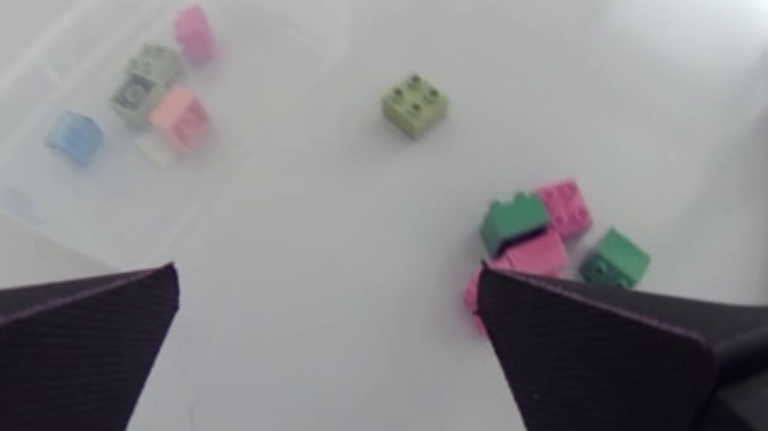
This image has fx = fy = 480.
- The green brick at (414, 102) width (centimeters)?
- Somewhere near 3.5 cm.
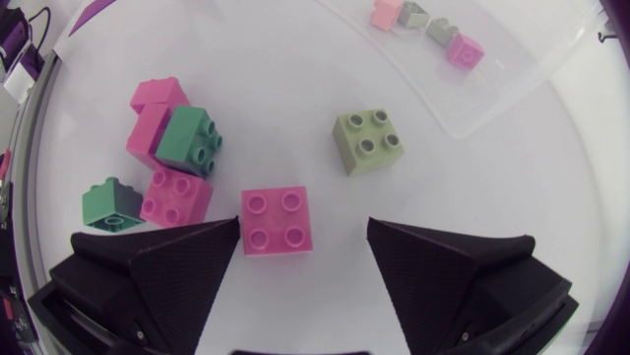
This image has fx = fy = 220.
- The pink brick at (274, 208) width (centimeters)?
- Somewhere near 3.1 cm.
